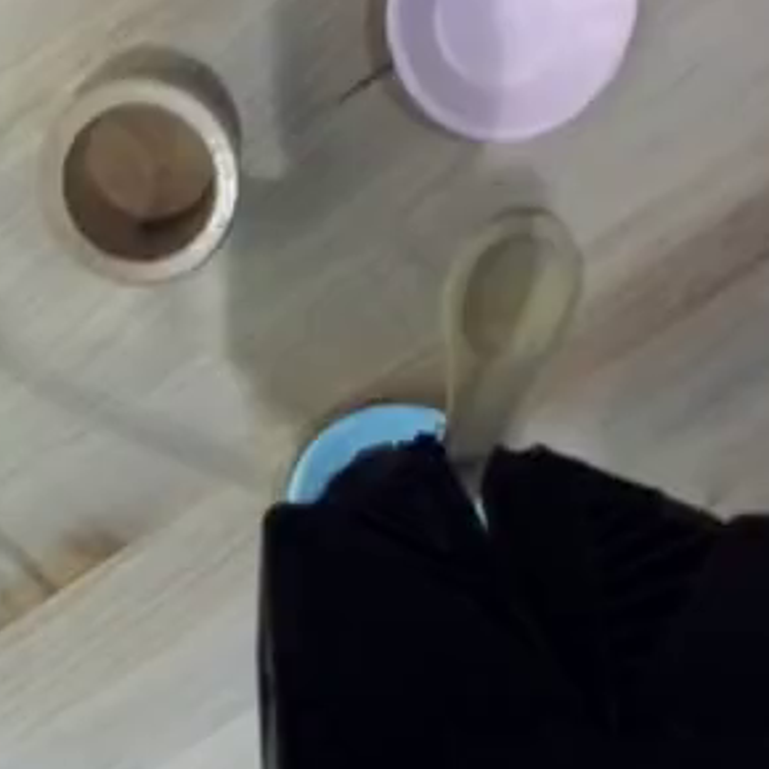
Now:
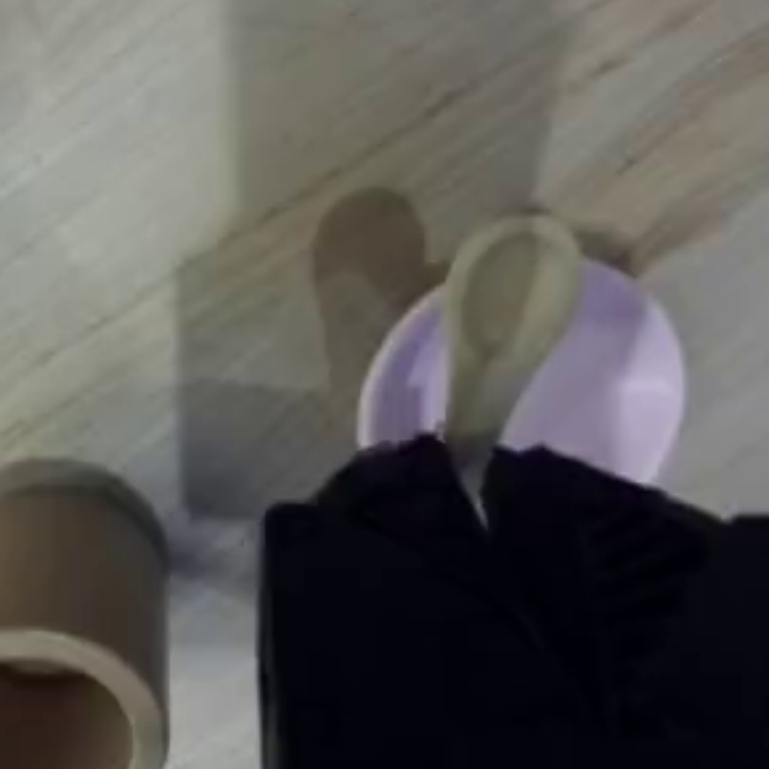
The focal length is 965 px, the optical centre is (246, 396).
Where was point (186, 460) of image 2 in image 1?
[256, 56]
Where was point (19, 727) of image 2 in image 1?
[128, 236]
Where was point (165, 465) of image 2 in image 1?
[241, 60]
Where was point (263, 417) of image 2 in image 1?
[315, 22]
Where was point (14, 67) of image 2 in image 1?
out of view
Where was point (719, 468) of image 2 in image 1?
[670, 86]
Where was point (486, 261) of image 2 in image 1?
moved
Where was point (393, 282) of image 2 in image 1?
out of view
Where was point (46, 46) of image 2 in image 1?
out of view
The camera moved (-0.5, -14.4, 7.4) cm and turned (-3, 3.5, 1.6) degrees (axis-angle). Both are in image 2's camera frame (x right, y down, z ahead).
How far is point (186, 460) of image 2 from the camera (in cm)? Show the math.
Same point in image 1: (256, 56)
Lens distortion: small
With the camera's turn undone = (256, 56) rotated by (3, -3.5, -1.6) degrees = (186, -2)
Disparity in y = -2 - 460 = -462 px
Pixels from centre = -2 - 396 = -398 px
Depth = (focal length * move down - pixels from centre * move ahead) / disparity = (965 * (-14.4) - (-398) * 7.4) / (-462) = (-13896 - (-2945.2)) / (-462) = -10950.8 / (-462) = 23.7 cm
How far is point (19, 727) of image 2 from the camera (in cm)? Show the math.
Same point in image 1: (128, 236)
Lens distortion: small
With the camera's turn undone = (128, 236) rotated by (3, -3.5, -1.6) degrees = (61, 186)
Disparity in y = 186 - 727 = -541 px
Pixels from centre = 186 - 396 = -210 px
Depth = (focal length * move down - pixels from centre * move ahead) / disparity = (965 * (-14.4) - (-210) * 7.4) / (-541) = (-13896 - (-1554)) / (-541) = -12342 / (-541) = 22.8 cm
